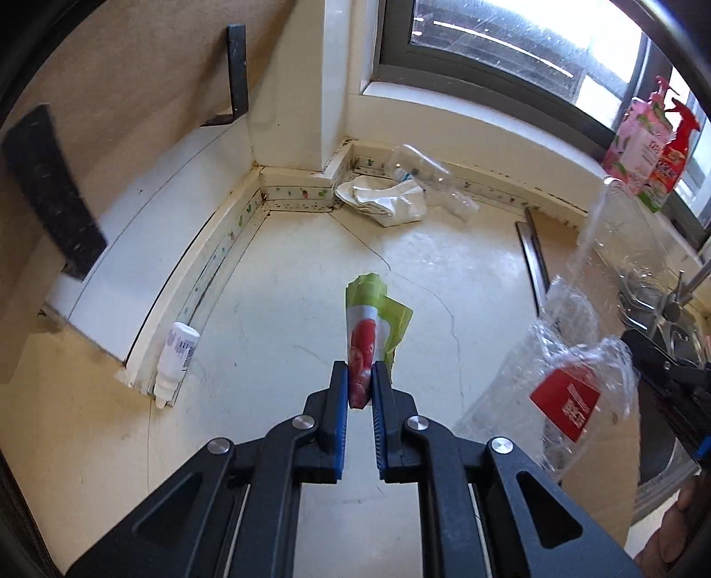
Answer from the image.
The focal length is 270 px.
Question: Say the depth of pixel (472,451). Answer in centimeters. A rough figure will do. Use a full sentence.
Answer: Seen from the camera, pixel (472,451) lies at a depth of 7 centimeters.

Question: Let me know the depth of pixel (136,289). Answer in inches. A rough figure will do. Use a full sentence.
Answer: From the lens, pixel (136,289) is about 6 inches away.

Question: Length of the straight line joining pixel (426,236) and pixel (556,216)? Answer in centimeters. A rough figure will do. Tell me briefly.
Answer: Straight-line distance, pixel (426,236) to pixel (556,216): 25 centimeters.

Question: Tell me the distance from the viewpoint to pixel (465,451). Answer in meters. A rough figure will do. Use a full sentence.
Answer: Seen from the camera, pixel (465,451) lies at a depth of 0.07 meters.

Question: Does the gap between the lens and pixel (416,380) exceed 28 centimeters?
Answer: no

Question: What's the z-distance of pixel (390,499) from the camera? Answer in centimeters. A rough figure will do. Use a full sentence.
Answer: Pixel (390,499) lies at roughly 15 centimeters from the camera.

